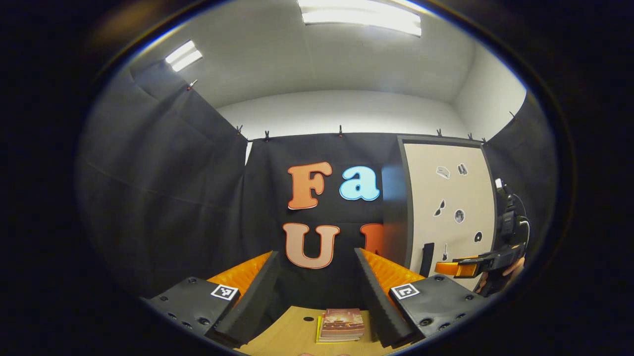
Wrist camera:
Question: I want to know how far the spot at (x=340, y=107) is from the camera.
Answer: Roughly 197 centimeters

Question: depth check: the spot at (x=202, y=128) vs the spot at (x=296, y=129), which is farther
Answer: The spot at (x=296, y=129)

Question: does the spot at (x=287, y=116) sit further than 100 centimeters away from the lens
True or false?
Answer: True

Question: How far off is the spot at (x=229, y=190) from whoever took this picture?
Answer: Roughly 94 centimeters

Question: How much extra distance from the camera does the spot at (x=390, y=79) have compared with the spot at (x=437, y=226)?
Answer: Roughly 133 centimeters

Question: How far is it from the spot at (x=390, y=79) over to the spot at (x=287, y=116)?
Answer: Roughly 165 centimeters

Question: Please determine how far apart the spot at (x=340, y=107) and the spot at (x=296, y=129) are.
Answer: Roughly 72 centimeters

